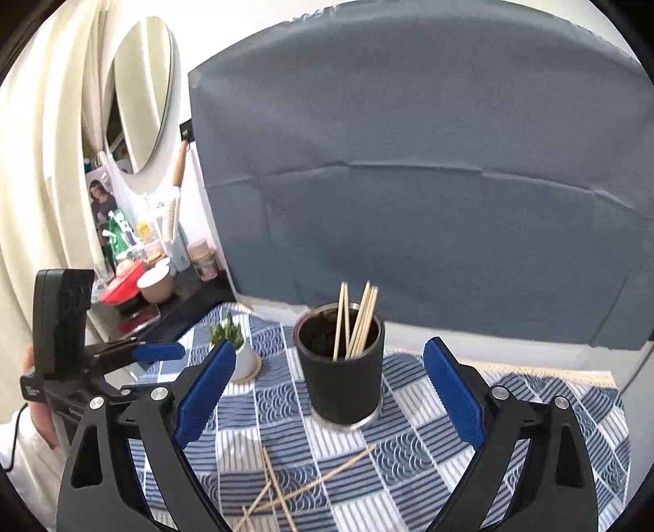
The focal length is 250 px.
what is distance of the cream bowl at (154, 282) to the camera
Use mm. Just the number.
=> 511
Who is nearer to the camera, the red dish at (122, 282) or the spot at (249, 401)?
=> spot at (249, 401)
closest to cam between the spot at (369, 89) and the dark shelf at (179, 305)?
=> spot at (369, 89)
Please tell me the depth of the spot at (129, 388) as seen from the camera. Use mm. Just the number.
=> 112
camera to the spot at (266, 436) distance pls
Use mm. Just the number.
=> 311
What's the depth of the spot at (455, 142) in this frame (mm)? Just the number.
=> 295
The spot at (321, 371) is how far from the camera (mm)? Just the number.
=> 256
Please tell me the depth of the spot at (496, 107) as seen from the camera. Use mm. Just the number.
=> 240
